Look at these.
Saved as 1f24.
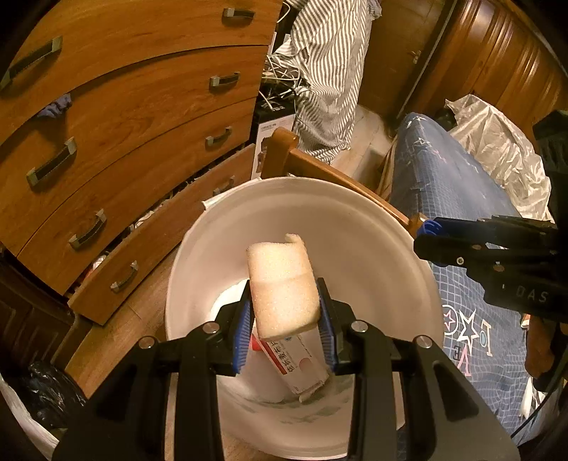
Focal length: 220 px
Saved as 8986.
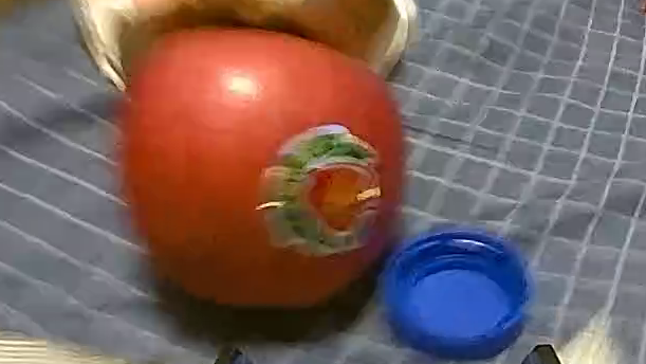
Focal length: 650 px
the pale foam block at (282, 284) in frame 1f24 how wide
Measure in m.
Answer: ~0.033 metres.
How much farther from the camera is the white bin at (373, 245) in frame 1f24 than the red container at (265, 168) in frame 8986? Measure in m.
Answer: 0.077 metres.
